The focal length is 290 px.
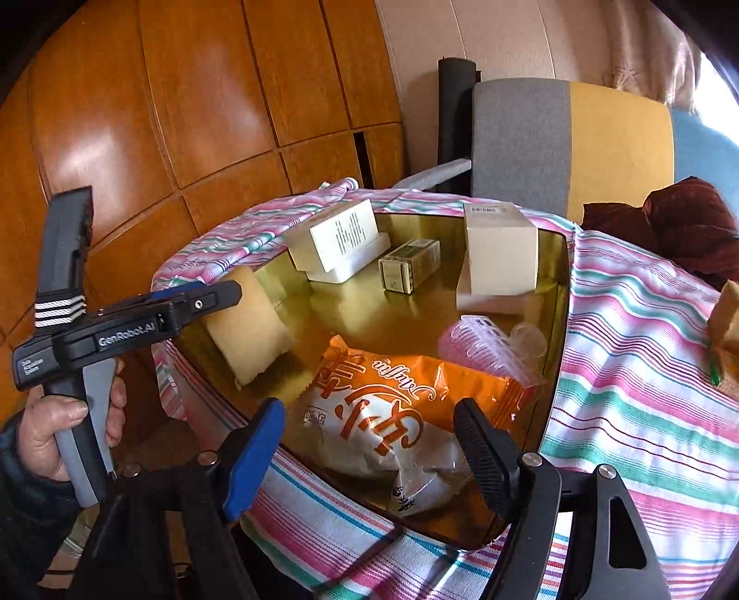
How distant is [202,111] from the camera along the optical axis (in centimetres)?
58.1

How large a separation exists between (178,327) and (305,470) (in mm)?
112

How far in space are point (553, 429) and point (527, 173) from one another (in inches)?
37.19

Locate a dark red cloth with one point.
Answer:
(688, 221)

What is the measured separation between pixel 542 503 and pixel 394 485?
6.5 centimetres

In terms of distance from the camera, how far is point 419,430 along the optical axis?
11.6cm

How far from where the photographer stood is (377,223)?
345 millimetres

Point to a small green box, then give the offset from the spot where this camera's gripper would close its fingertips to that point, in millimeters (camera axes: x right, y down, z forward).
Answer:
(408, 265), offset (34, -88, 114)

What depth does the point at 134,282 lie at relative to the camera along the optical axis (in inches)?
24.86

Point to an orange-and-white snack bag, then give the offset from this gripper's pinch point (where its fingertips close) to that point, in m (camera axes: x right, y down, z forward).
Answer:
(383, 405), offset (0.005, -0.002, -0.014)

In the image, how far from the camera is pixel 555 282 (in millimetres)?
238

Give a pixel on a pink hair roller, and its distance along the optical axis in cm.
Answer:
(481, 346), 15.2 cm

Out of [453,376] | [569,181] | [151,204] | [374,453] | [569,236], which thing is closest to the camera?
[374,453]

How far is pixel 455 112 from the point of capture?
874mm

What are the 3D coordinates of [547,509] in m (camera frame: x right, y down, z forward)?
(0.043, 0.044, 0.047)

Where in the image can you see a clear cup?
[530,339]

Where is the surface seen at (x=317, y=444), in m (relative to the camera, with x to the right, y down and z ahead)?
(-0.024, 0.056, 0.123)

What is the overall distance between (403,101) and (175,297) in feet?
5.080

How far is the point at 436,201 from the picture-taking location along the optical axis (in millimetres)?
484

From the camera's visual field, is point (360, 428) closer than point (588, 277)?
Yes

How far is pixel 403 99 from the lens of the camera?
1.126 metres

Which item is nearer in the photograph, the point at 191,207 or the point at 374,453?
the point at 374,453
